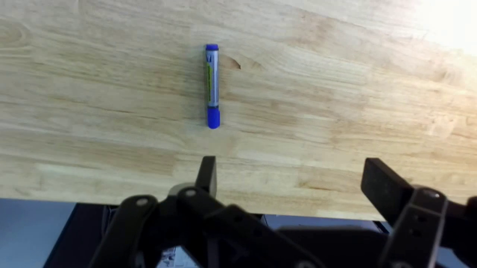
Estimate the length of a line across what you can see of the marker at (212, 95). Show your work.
Physical span ≈ 12.8 cm
Opposite edges: (212, 44), (213, 128)
Span in pixels = √((213 - 212)² + (128 - 44)²) = 84 px
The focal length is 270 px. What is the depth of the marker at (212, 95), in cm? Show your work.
Distance = focal length · physical span / span in pixels = 270 · 12.8 / 84 = 41.1 cm
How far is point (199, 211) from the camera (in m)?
0.103
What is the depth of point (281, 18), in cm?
39.8
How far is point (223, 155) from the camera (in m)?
0.480
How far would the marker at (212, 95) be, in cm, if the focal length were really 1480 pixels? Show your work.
Distance = focal length · physical span / span in pixels = 1480 · 12.8 / 84 = 225.5 cm
